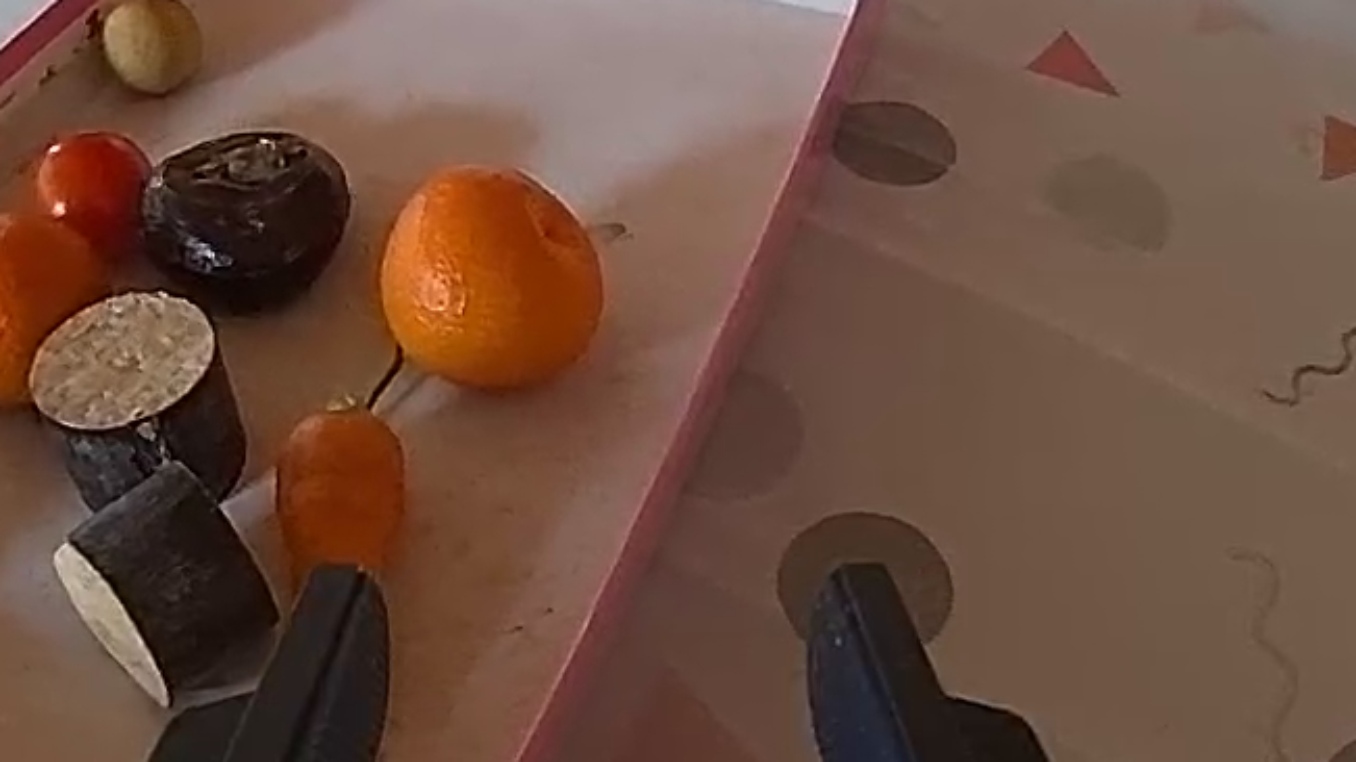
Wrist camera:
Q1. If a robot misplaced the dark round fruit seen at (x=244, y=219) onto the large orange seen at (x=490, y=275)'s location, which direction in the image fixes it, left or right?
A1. Left

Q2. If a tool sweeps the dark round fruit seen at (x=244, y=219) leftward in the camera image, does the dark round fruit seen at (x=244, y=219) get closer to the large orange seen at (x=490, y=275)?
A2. No

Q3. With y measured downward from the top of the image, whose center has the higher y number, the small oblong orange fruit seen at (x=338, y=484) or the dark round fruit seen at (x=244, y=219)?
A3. The small oblong orange fruit

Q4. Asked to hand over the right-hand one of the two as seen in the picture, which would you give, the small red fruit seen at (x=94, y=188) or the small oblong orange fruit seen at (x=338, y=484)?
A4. The small oblong orange fruit

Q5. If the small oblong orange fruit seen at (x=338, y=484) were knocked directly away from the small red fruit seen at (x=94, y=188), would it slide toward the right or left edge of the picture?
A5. Right

